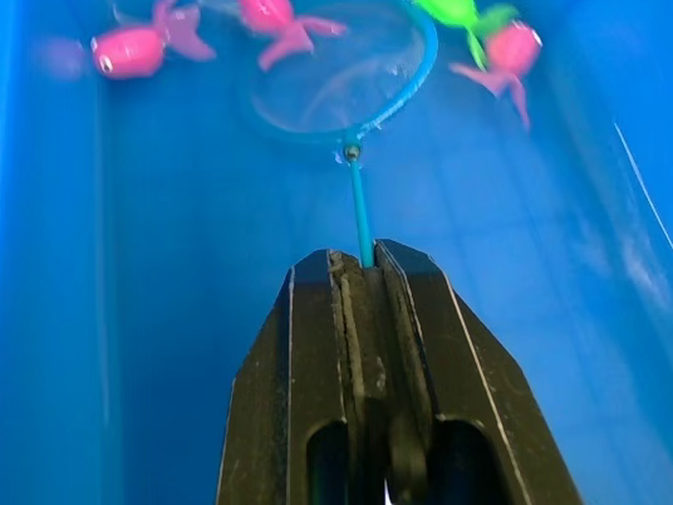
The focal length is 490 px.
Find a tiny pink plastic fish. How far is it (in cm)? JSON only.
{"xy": [515, 47], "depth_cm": 18.4}
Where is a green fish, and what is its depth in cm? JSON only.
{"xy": [445, 3], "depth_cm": 18.3}
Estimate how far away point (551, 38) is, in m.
0.194
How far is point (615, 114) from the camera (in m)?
0.173
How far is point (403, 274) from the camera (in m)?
0.074
